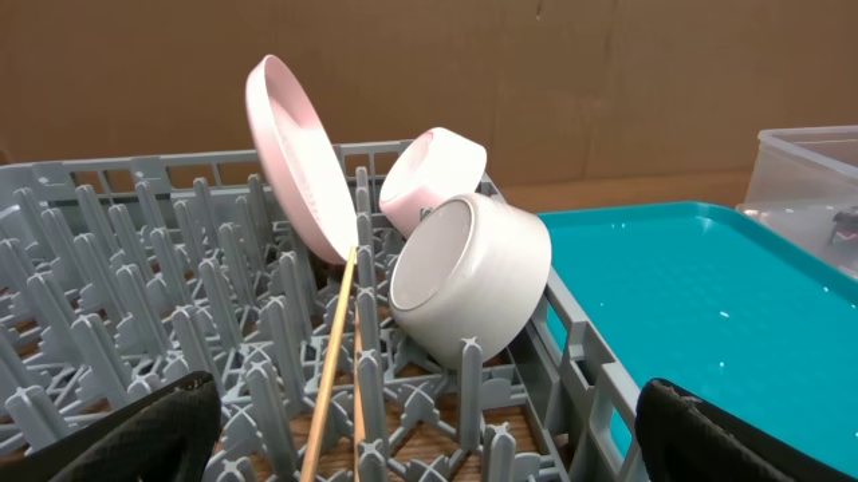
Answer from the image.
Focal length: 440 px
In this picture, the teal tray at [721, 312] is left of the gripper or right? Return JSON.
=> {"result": "right"}
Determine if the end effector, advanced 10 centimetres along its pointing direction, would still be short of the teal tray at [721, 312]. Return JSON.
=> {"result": true}
